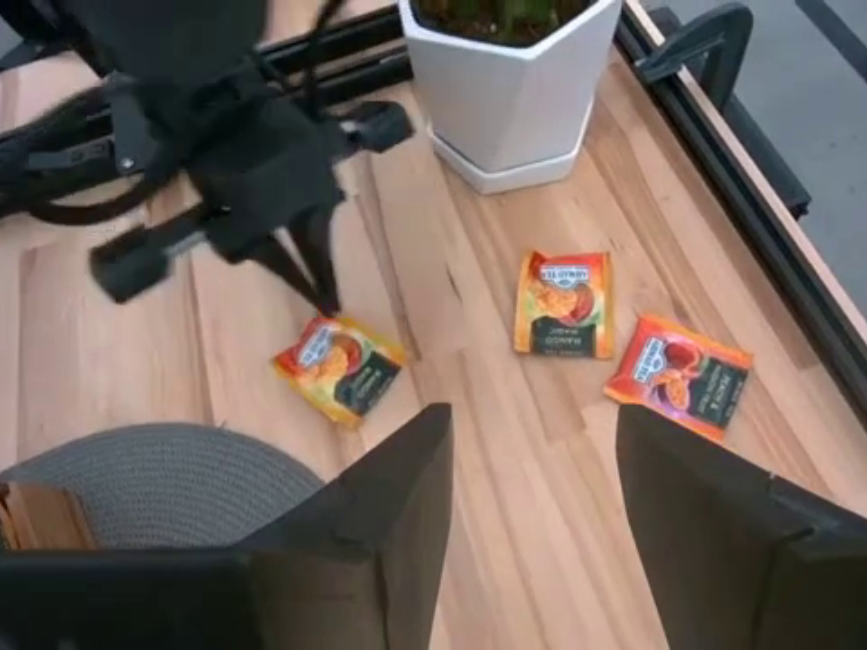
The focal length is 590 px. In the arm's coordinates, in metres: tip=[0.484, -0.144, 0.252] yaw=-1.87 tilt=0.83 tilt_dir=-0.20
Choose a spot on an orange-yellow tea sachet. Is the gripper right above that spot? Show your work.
Orange-yellow tea sachet: pixel (566, 307)
Going straight down, the gripper lands at: (554, 560)
Gap right in the picture ~ 0.017 m
Gap up in the picture ~ 0.160 m
Picture right, in the arm's axes = (cos(yaw), sin(yaw)) = (cos(-1.87), sin(-1.87)) = (-0.295, -0.956)
Picture up, in the arm's axes = (-sin(yaw), cos(yaw)) = (0.956, -0.295)
Move = gap right * picture right + gap up * picture up = 0.017 * (-0.295, -0.956) + 0.160 * (0.956, -0.295) = (0.148, -0.063) m
Target = tip + move = (0.484, -0.144) + (0.148, -0.063) = (0.632, -0.207) m
Length of the move = sqrt(0.148**2 + (-0.063)**2) = 0.161 m
Lined up (within 0.02 m)? 0.161 >= 0.02, so no
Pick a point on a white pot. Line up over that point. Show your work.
White pot: pixel (504, 96)
Going straight down, the gripper lands at: (554, 560)
Gap right in the picture ~ -0.016 m
Gap up in the picture ~ 0.252 m
Picture right, in the arm's axes = (cos(yaw), sin(yaw)) = (cos(-1.87), sin(-1.87)) = (-0.295, -0.956)
Picture up, in the arm's axes = (-sin(yaw), cos(yaw)) = (0.956, -0.295)
Move = gap right * picture right + gap up * picture up = -0.016 * (-0.295, -0.956) + 0.252 * (0.956, -0.295) = (0.246, -0.059) m
Target = tip + move = (0.484, -0.144) + (0.246, -0.059) = (0.730, -0.203) m
Length of the move = sqrt(0.246**2 + (-0.059)**2) = 0.253 m
Lined up to begin with (within 0.02 m)? 0.253 >= 0.02, so no
